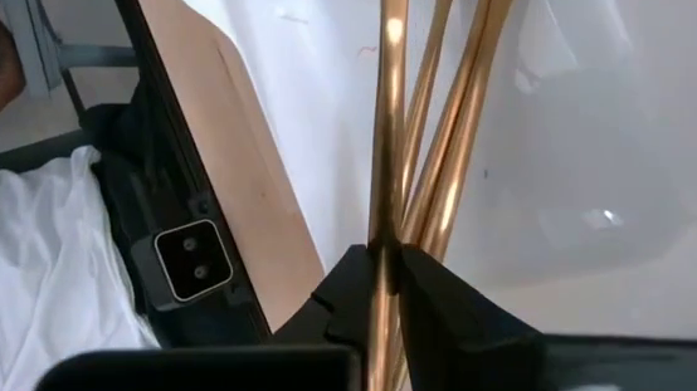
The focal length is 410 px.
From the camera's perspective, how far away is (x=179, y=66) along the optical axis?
263 millimetres

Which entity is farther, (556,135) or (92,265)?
(92,265)

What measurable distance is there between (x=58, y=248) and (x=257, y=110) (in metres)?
0.411

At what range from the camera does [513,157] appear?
0.580ft

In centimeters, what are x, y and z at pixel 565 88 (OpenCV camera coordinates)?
(8.7, -4.3, 16.2)

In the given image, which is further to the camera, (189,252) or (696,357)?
(189,252)

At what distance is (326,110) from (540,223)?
0.382 feet

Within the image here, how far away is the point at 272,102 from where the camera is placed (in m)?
0.196

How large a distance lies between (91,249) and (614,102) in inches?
21.85

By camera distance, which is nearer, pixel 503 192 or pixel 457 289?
pixel 457 289

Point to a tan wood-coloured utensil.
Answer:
(384, 104)

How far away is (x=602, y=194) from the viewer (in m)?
0.164

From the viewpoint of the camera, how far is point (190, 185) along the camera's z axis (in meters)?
0.270

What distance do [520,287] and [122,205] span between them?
18.38 inches

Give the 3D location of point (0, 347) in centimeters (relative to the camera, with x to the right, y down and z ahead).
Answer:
(-39.7, 17.3, 45.7)

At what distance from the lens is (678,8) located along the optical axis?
141 millimetres

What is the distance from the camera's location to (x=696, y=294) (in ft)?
0.513

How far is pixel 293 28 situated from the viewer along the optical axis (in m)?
0.200
